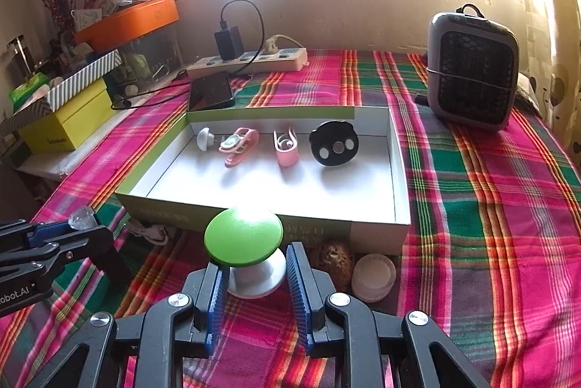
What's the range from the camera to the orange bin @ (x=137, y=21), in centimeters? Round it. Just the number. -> 46
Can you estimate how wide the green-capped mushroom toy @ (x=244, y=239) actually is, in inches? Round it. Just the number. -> 1
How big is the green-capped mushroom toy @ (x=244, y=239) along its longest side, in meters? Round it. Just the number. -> 0.04
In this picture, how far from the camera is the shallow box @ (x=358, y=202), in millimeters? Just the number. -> 201
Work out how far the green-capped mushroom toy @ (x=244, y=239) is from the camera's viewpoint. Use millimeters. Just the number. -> 103
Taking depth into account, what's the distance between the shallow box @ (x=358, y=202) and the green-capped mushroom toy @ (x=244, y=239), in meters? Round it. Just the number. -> 0.13
